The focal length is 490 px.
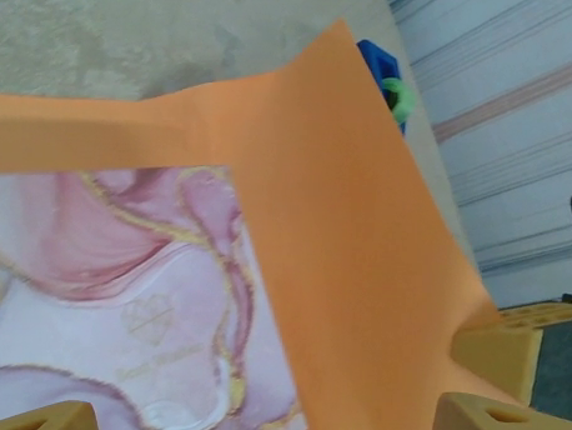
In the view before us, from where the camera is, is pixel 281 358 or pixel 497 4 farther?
pixel 497 4

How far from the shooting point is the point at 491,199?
742 millimetres

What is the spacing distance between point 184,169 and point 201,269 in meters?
0.051

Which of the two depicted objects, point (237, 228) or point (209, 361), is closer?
point (209, 361)

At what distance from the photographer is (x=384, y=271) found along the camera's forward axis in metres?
0.277

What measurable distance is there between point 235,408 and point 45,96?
20.4cm

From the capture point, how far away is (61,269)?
183 millimetres

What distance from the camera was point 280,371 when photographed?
248 mm

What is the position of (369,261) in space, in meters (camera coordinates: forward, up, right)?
(0.284, -0.027, 0.048)

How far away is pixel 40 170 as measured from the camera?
0.260 meters

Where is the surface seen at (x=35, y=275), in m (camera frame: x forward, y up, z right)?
(0.175, -0.023, -0.093)

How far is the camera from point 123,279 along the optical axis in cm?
20.2

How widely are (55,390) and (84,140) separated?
0.165m

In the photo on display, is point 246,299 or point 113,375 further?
point 246,299

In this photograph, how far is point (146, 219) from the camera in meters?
0.219

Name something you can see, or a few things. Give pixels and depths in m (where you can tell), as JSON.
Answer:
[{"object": "tape dispenser", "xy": [377, 65]}, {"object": "raised paper", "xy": [362, 218], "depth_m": 0.290}, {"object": "box", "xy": [100, 293], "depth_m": 0.192}]

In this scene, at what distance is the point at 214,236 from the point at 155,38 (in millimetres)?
190

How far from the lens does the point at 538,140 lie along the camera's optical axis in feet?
2.291
